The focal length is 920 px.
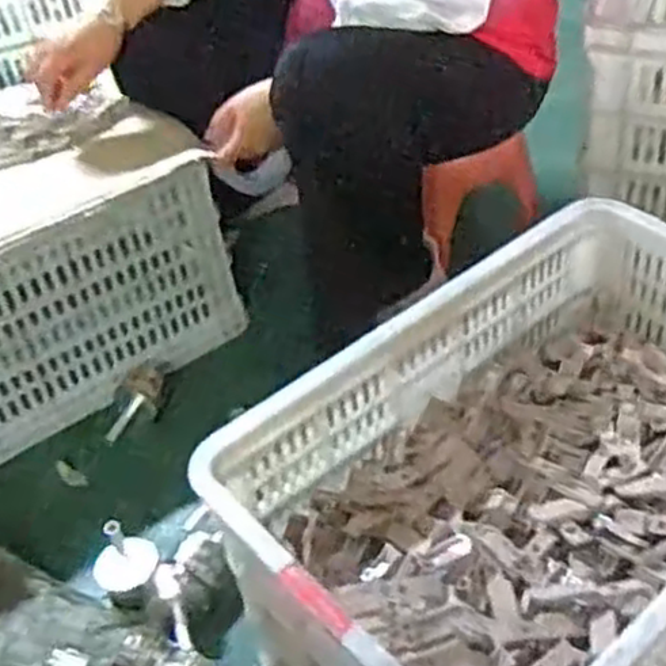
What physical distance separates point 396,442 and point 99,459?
0.53 m

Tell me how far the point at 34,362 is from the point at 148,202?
24.3cm

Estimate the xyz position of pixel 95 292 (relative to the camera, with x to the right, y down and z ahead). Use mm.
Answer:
(-295, -50, 1183)

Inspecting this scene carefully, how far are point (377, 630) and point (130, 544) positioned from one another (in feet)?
1.41

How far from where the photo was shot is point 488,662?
694mm

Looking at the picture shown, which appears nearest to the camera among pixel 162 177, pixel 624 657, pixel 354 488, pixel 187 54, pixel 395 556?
pixel 624 657

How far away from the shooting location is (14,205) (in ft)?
3.98

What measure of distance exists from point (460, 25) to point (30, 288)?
0.60 m

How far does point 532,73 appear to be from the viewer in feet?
4.12

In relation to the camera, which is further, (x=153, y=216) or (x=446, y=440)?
(x=153, y=216)

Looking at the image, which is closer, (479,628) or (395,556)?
(479,628)

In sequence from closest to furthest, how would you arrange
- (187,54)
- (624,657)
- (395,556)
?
(624,657)
(395,556)
(187,54)

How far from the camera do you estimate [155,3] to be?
46.25 inches

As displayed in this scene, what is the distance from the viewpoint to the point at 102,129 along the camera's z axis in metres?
1.25

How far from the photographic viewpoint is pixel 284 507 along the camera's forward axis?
0.87m

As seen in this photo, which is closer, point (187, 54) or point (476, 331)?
point (476, 331)

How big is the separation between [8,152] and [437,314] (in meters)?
0.65

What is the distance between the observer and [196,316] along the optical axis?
1.27 metres

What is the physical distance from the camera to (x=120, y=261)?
46.58 inches

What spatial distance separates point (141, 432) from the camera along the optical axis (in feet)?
4.23

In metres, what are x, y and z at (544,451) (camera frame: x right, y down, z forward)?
(0.211, 0.118, 0.906)

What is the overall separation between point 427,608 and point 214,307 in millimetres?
651

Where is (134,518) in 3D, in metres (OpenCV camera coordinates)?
(-0.273, 0.259, 1.303)
